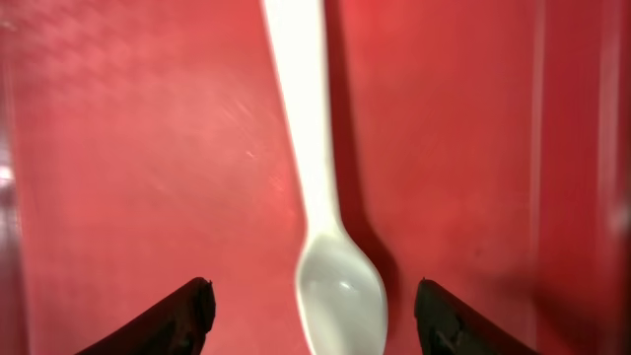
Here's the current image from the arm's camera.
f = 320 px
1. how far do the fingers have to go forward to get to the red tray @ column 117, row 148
about 7.9 cm
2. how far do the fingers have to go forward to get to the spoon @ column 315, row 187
about 3.0 cm
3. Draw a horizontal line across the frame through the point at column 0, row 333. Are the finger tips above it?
yes
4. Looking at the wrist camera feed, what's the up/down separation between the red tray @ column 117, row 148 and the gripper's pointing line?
1.8 cm up
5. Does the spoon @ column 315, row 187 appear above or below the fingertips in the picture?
above
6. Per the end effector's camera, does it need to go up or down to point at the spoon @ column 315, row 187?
up
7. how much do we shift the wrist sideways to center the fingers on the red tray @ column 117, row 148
9.8 cm to the left
